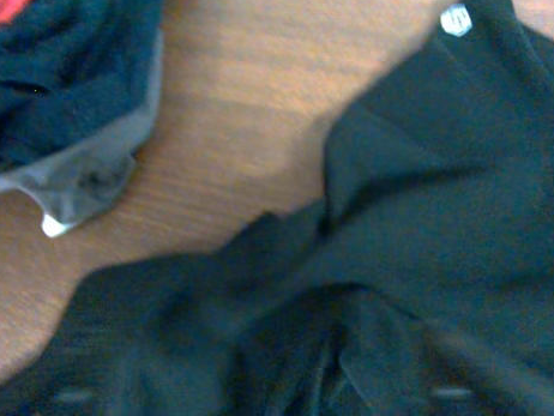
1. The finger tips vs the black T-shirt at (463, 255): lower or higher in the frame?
Lower.
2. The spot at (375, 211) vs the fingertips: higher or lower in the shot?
Higher.
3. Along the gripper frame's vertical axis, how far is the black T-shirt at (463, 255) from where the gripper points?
Down by 42 mm.
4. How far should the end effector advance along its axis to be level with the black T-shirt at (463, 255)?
98 mm.
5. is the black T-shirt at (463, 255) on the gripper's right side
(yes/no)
Yes.
